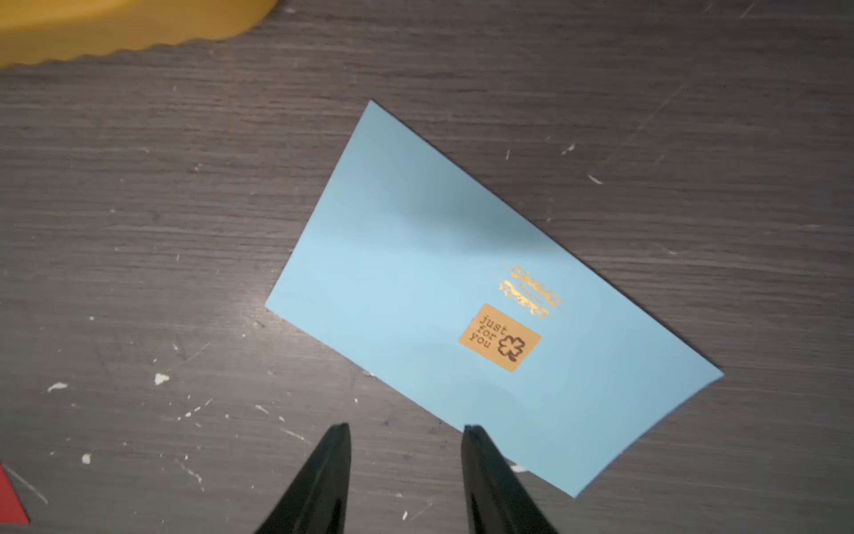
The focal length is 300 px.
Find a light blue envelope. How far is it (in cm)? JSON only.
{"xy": [413, 249], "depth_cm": 14.9}
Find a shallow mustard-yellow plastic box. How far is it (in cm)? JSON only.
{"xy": [155, 26], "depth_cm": 10.5}
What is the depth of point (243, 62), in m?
0.127
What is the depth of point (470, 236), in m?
0.145
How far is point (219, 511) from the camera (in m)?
0.231
